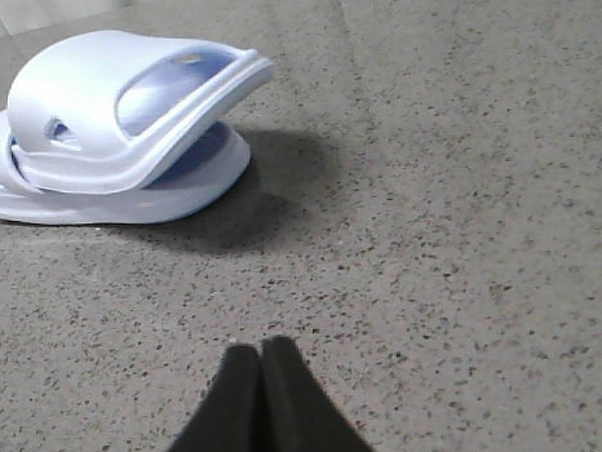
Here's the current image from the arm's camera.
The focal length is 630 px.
How far away does pixel (472, 426) sit from the point where this was shot? Reply in plain English.
Maybe 20.2 cm.
Estimate the distance between the camera and pixel (282, 363). Reply in plain English.
10.3 cm from the camera.
Estimate the distance between the camera and pixel (523, 20). Reply in plain English.
Depth: 38.3 cm.
What depth would a depth sensor at the camera report for pixel (496, 74)? Reply in plain English.
Roughly 34.9 cm.
How much distance separates the camera from pixel (260, 27)? Reply in plain English.
About 52.1 cm from the camera.
